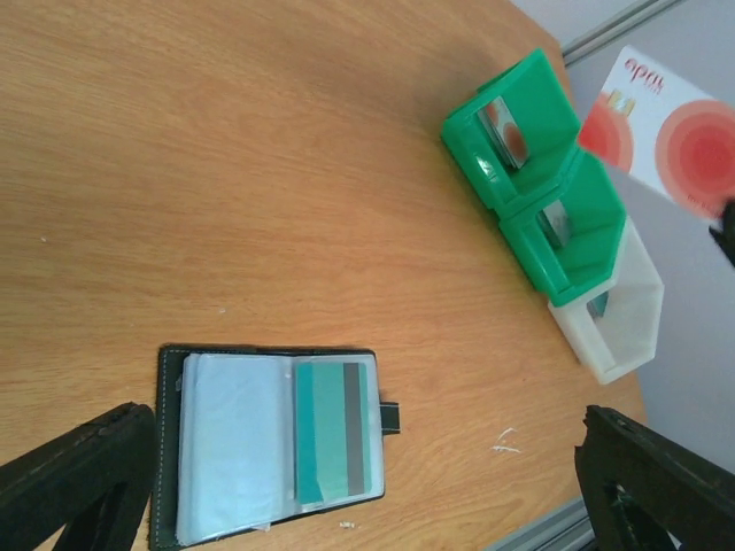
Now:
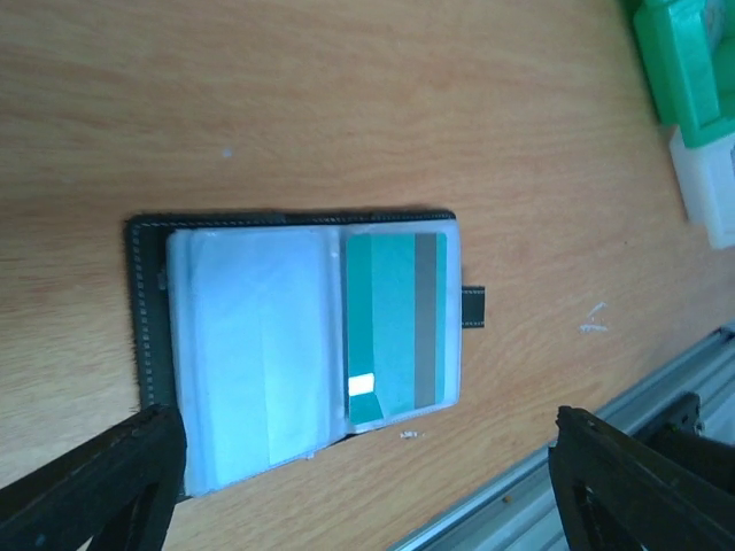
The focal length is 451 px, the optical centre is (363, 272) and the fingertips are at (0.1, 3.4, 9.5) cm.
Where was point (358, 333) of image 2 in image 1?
[304, 433]
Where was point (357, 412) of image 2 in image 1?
[303, 494]
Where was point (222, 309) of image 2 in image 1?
[213, 406]
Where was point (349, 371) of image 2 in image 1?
[297, 461]
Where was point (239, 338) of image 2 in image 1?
[222, 427]
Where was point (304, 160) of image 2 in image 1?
[270, 315]
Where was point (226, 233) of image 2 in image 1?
[219, 357]
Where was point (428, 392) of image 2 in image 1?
[359, 482]
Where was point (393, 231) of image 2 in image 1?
[327, 361]
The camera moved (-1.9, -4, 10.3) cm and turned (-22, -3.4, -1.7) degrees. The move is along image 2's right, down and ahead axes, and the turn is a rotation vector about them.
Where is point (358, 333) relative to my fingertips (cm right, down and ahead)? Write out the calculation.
In image 1: (304, 433)
Lens distortion: small
Without the rotation = (304, 433) rotated by (22, 3.4, 1.7) degrees = (332, 252)
Shift in y = 252 - 333 = -81 px
Pixels from centre = 252 - 272 = -20 px
Depth = (focal length * move down - pixels from centre * move ahead) / shift = (451 * (-4) - (-20) * 10.3) / (-81) = (-1804 - (-206)) / (-81) = -1598 / (-81) = 19.7 cm
Right of the camera = (x - centre x) * depth / focal length = (358 - 363) * 19.7 / 451 = -0.2 cm
Down from the camera = (y - centre y) * depth / focal length = (333 - 272) * 19.7 / 451 = 2.7 cm
Offset = (right, down, depth) - fingertips = (-0.2, 2.7, 19.7) - (0.1, 3.4, 9.5) = (-0.3, -0.7, 10.2) cm
Between the fingers? no
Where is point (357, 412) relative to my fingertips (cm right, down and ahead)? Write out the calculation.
In image 1: (303, 494)
Lens distortion: small
Without the rotation = (303, 494) rotated by (22, 3.4, 1.7) degrees = (332, 303)
Shift in y = 303 - 412 = -109 px
Pixels from centre = 303 - 272 = 31 px
Depth = (focal length * move down - pixels from centre * move ahead) / shift = (451 * (-4) - 31 * 10.3) / (-109) = (-1804 - 319.3) / (-109) = -2123.3 / (-109) = 19.5 cm
Right of the camera = (x - centre x) * depth / focal length = (357 - 363) * 19.5 / 451 = -0.3 cm
Down from the camera = (y - centre y) * depth / focal length = (412 - 272) * 19.5 / 451 = 6.1 cm
Offset = (right, down, depth) - fingertips = (-0.3, 6.1, 19.5) - (0.1, 3.4, 9.5) = (-0.4, 2.7, 10.0) cm
Between the fingers? no
